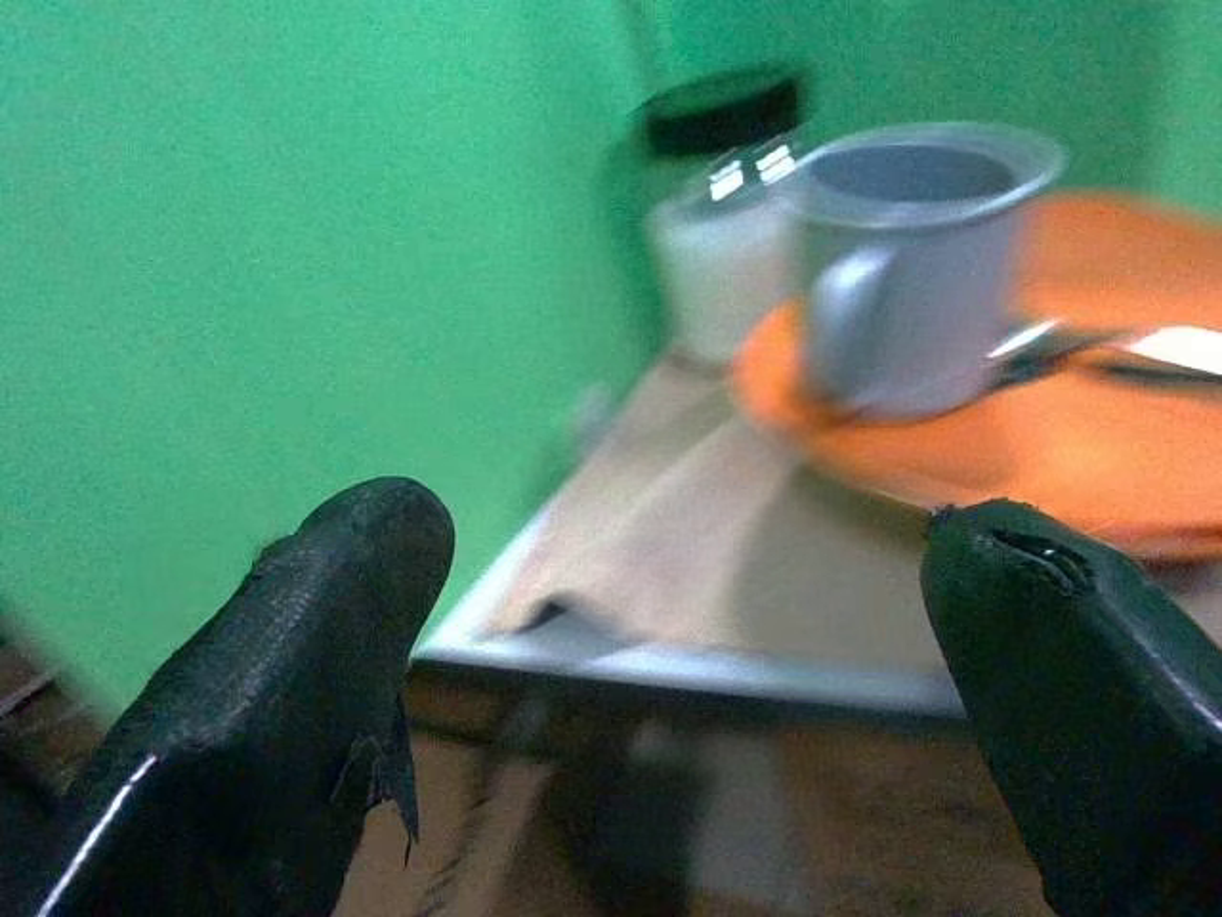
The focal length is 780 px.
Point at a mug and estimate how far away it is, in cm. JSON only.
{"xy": [892, 319], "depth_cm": 25.0}
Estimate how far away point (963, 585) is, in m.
0.089
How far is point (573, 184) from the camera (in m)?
0.401
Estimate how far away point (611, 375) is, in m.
0.438
